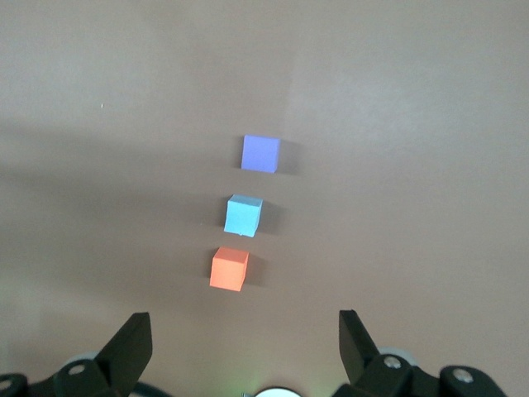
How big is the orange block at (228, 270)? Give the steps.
Real size ≈ 8.0 cm
Edge pixels: (225, 288), (232, 249)
Size in pixels = √((232 - 225)² + (288 - 249)²) = 40 px
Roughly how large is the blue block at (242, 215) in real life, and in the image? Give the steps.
Real size ≈ 7.6 cm
Edge pixels: (239, 234), (246, 196)
Size in pixels = √((246 - 239)² + (234 - 196)²) = 39 px
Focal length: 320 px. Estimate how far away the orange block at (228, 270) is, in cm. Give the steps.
Depth = focal length · real size / size in pixels = 320 · 8.0 / 40 = 64.0 cm
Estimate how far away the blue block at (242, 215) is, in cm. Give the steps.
Depth = focal length · real size / size in pixels = 320 · 7.6 / 39 = 62.4 cm
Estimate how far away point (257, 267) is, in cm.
68.1
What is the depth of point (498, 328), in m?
0.646
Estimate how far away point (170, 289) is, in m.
0.717
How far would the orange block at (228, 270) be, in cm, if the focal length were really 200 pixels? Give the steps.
Depth = focal length · real size / size in pixels = 200 · 8.0 / 40 = 40.0 cm
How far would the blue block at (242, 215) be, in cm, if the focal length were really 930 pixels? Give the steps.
Depth = focal length · real size / size in pixels = 930 · 7.6 / 39 = 181.2 cm
